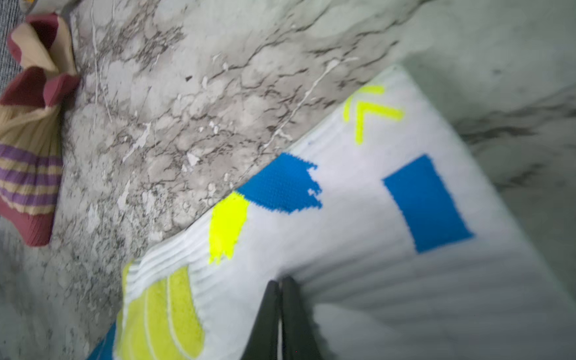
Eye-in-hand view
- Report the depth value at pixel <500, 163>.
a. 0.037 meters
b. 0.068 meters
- b
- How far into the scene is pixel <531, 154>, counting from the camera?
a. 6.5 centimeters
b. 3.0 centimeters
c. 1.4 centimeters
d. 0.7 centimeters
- a
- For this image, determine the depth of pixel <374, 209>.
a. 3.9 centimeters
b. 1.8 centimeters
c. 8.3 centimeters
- c
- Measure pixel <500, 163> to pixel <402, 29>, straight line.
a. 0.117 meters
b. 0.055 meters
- b
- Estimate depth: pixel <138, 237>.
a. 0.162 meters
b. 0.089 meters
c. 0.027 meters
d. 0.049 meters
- a
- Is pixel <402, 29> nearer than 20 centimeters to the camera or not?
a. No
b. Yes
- b
